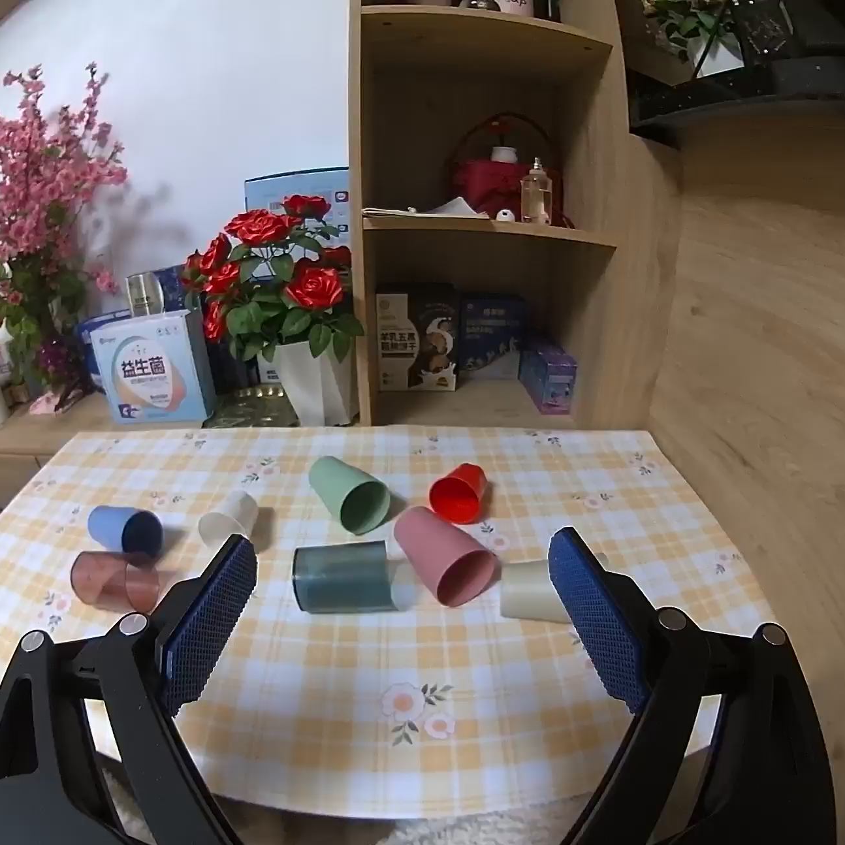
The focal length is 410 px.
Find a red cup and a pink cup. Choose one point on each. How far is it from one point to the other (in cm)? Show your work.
Red cup: at (458, 493), depth ≈ 51.2 cm
Pink cup: at (446, 556), depth ≈ 36.4 cm
Gap in the image plane ≈ 5.0 cm
Depth gap = 51.2 − 36.4 = 14.8 cm
Total distance = √(gap in the image plane² + depth gap²) = √(5.0² + 14.8²) = 15.6 cm
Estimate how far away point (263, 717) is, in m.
0.272
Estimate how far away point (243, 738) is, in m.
0.250
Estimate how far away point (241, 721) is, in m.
0.265
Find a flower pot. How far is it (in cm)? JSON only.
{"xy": [318, 384], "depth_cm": 68.3}
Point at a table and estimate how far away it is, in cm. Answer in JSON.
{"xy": [340, 751], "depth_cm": 25.0}
